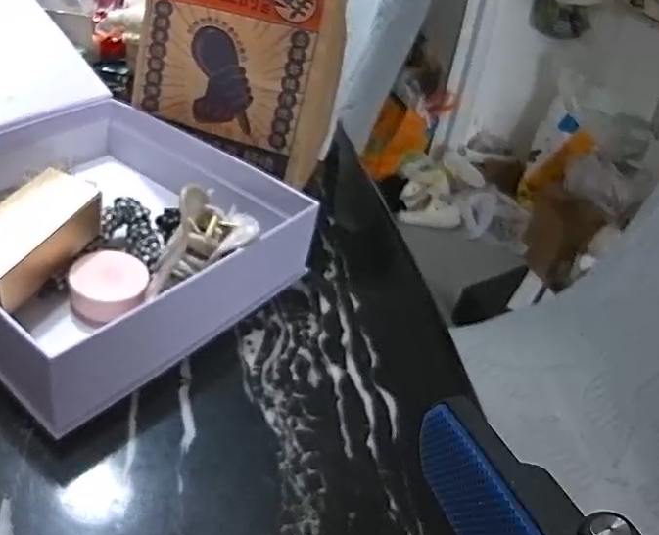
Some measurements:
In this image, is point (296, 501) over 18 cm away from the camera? Yes.
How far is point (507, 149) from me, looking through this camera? 230 cm from the camera.
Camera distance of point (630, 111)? About 209 cm.
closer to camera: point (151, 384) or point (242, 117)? Looks like point (151, 384).
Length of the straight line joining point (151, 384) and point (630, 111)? Best guess: 228 cm.
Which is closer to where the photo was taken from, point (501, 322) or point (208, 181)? Looks like point (208, 181).
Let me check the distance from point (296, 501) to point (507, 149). My estimate is 221 cm.
